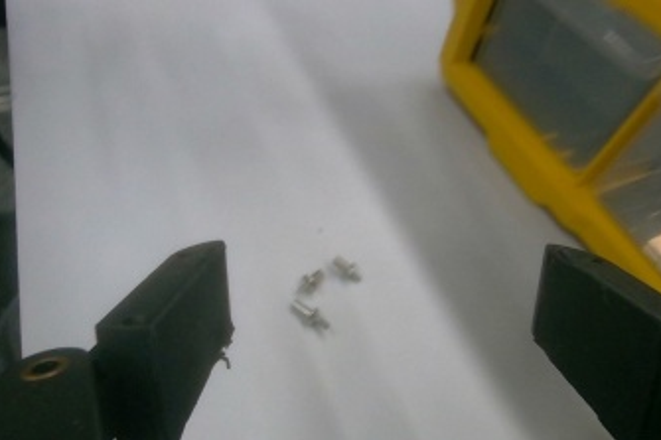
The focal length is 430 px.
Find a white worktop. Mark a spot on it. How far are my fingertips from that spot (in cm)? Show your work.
Where the fingertips would meet: at (376, 261), depth ~ 11.2 cm
White worktop: at (123, 148), depth ~ 24.3 cm
Ahead = object depth - fingertip depth = 24.3 - 11.2 = 13.1 cm
Right of the fingertips ~ -13.3 cm
Down from the fingertips ~ -5.6 cm
Straight-line distance = sqrt(ahead**2 + right**2 + down**2) = sqrt(13.1**2 + (-13.3)**2 + (-5.6)**2) = 19.5 cm
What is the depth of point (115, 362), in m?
0.065
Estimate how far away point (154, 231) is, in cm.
21.6
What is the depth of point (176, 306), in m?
0.072
